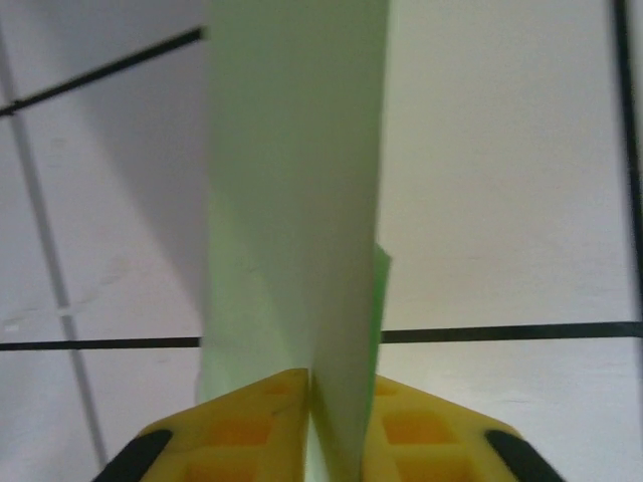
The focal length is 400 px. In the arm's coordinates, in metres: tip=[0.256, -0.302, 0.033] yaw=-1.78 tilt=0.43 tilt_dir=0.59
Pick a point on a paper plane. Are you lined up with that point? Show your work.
Paper plane: at (296, 181)
Spot straight below the gripper: (355, 340)
Gap right in the image ≈ -0.018 m
Gap up in the image ≈ 0.048 m
Image right, in the arm's axes = (cos(yaw), sin(yaw)) = (cos(-1.78), sin(-1.78)) = (-0.208, -0.978)
Image up, in the arm's axes = (-sin(yaw), cos(yaw)) = (0.978, -0.208)
Move = gap right × image right + gap up × image up = -0.018 × (-0.208, -0.978) + 0.048 × (0.978, -0.208) = (0.051, 0.008) m
New position = tip + move = (0.256, -0.302) + (0.051, 0.008) = (0.307, -0.294) m
Length of the move = √(0.051² + 0.008²) = 0.052 m
Lined up (within 0.02 m)? 0.052 ≥ 0.02, so no
